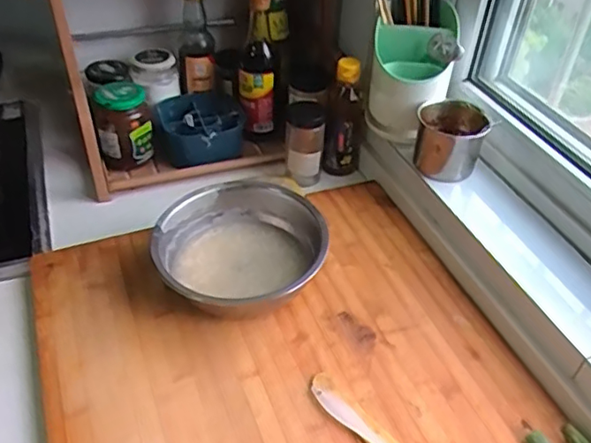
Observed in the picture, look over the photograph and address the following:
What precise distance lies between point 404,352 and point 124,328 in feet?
1.028

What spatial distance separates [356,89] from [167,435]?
528 mm

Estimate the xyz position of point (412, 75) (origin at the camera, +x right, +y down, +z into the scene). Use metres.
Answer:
(0.161, -0.202, 0.807)

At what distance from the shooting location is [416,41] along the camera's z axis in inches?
31.24

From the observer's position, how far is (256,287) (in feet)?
2.285

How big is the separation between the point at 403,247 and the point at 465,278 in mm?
93

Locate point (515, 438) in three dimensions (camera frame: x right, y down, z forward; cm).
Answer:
(21.7, 21.4, 56.6)

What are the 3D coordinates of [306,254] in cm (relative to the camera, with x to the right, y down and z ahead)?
(1.4, 4.1, 70.9)

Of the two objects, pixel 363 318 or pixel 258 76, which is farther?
pixel 258 76

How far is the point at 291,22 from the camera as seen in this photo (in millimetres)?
913

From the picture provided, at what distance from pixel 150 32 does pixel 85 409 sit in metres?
0.636

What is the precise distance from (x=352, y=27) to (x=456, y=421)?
2.083 ft

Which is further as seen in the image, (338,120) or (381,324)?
(338,120)

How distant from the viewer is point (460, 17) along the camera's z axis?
80.7 centimetres

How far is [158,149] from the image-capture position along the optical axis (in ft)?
2.969

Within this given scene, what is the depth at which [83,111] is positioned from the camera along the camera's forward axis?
2.610 ft

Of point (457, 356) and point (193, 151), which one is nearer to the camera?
point (457, 356)

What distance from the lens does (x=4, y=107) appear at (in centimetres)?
100.3

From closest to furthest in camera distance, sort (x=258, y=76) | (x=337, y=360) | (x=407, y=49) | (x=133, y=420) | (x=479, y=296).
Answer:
(x=133, y=420) < (x=337, y=360) < (x=479, y=296) < (x=407, y=49) < (x=258, y=76)

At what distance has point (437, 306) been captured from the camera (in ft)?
2.274

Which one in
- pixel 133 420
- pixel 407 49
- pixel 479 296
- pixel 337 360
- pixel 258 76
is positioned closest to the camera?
pixel 133 420

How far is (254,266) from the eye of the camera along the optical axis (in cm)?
71.1

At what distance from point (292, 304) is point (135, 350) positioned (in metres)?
0.182
